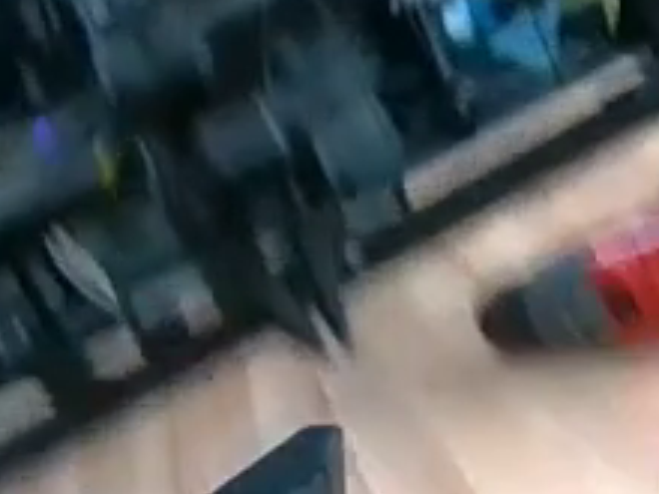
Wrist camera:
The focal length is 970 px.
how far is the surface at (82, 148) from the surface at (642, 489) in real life roughly 79.7 cm
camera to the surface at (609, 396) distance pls Somewhere near 46.1 cm.
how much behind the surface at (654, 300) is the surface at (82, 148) That's about 59.8 cm.
